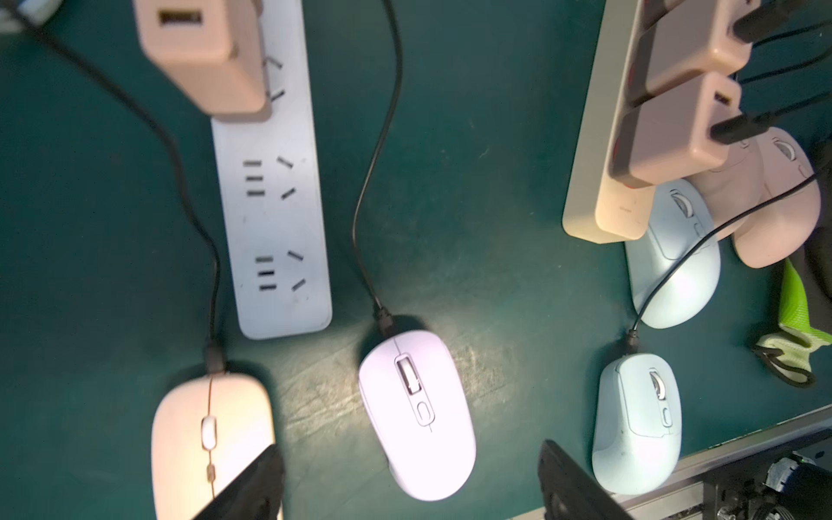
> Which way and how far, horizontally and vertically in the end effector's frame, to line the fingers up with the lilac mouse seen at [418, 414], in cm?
Aligning the claw with the lilac mouse seen at [418, 414] in the gripper frame takes 0.5 centimetres right and 4.9 centimetres down.
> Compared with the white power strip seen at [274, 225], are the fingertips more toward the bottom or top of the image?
The fingertips are closer to the bottom edge than the white power strip seen at [274, 225].
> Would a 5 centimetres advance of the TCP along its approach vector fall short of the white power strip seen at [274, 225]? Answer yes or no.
yes
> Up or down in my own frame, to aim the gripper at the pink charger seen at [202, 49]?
In the end effector's frame, the vertical direction toward the pink charger seen at [202, 49] is up.
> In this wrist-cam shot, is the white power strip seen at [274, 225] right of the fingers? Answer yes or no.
no
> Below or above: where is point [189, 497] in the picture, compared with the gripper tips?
Point [189, 497] appears below the gripper tips in the picture.
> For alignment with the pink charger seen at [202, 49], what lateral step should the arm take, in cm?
6.4 centimetres left.
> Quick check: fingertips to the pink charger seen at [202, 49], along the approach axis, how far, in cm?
The pink charger seen at [202, 49] is 4.9 centimetres ahead.
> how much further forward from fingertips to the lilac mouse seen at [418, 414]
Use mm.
About 54 millimetres.
